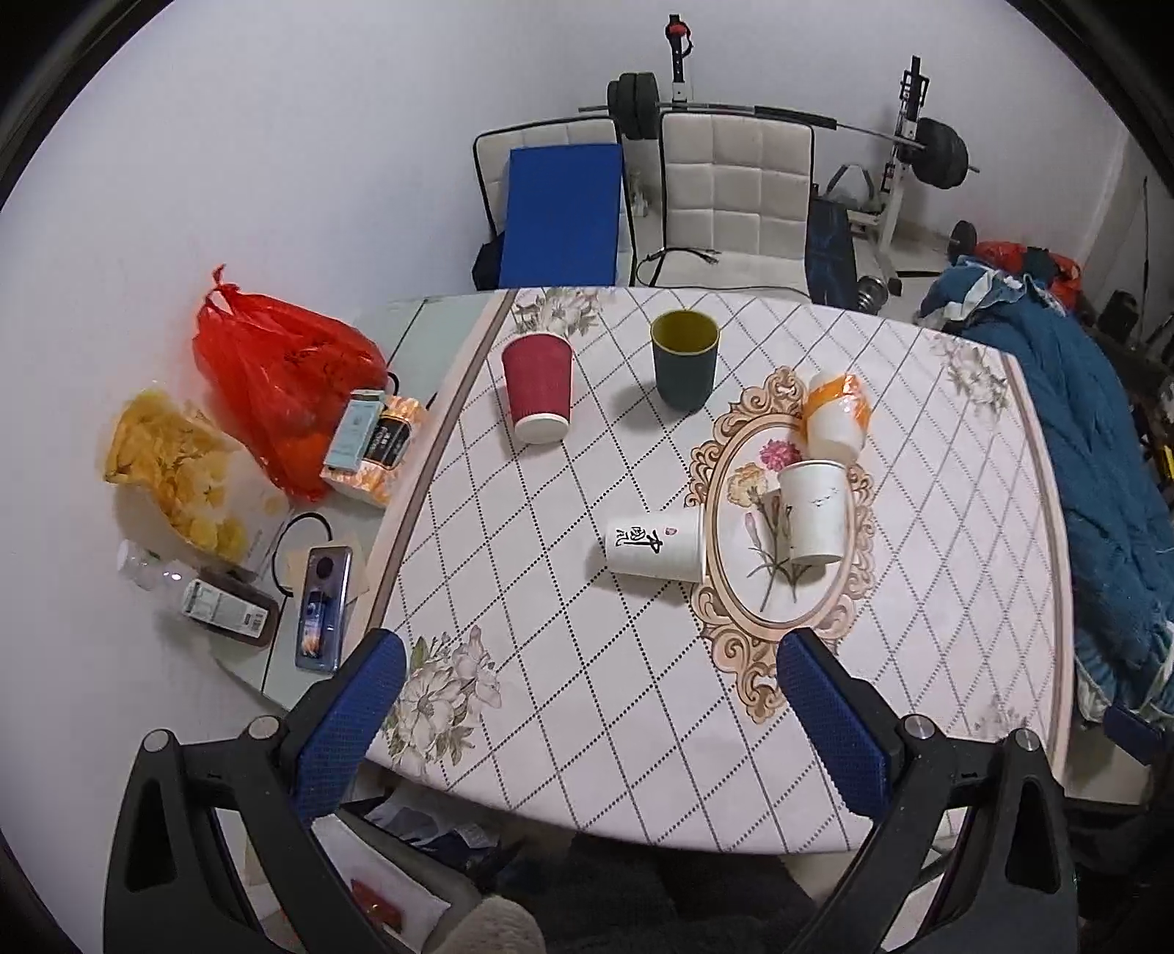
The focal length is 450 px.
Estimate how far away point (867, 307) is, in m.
1.358
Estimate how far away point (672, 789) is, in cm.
33.9
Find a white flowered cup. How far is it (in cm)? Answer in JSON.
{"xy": [662, 544], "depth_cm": 38.3}
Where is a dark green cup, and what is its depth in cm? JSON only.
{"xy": [682, 336], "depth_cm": 46.1}
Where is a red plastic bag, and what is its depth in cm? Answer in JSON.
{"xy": [283, 365], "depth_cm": 45.7}
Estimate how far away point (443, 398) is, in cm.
58.2
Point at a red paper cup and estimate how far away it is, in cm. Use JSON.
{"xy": [536, 362], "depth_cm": 48.3}
